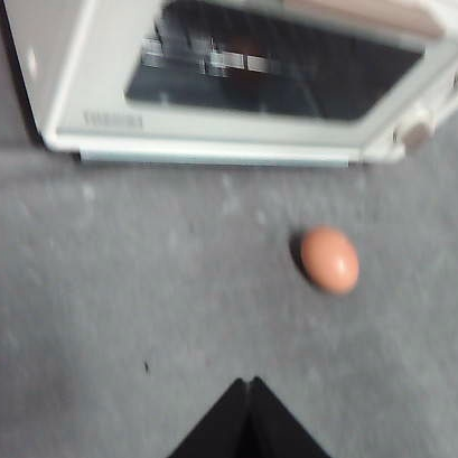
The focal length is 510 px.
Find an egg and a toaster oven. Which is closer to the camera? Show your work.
Egg: at (330, 260), depth ≈ 42.3 cm
Toaster oven: at (218, 101), depth ≈ 36.2 cm
Depths: 36.2 < 42.3
Answer: toaster oven
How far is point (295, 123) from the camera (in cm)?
42.5
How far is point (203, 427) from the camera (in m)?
0.10
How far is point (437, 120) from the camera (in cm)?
49.3
